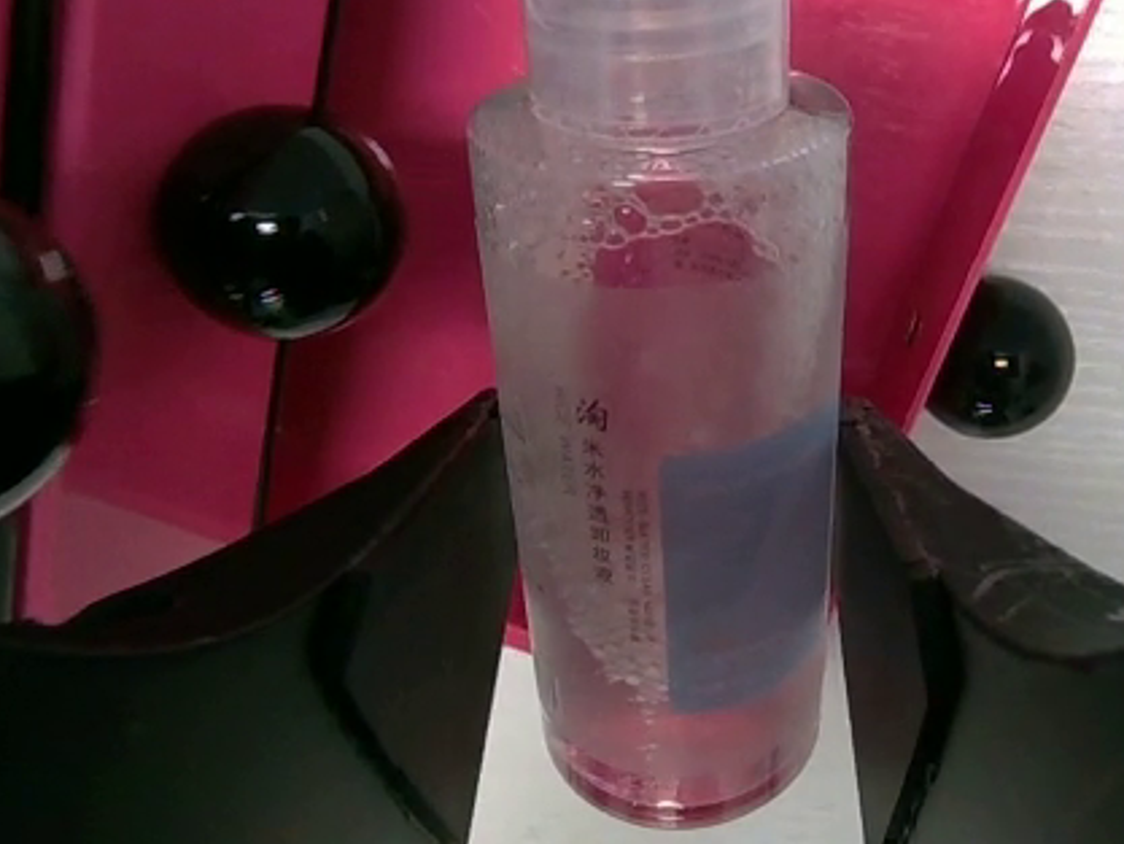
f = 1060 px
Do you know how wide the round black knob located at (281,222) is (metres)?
0.030 metres.

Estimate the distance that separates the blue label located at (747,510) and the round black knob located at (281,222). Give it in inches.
2.7 inches.

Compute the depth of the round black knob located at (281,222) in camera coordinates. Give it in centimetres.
13.3 centimetres.

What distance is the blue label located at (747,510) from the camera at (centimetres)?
12.1 centimetres.

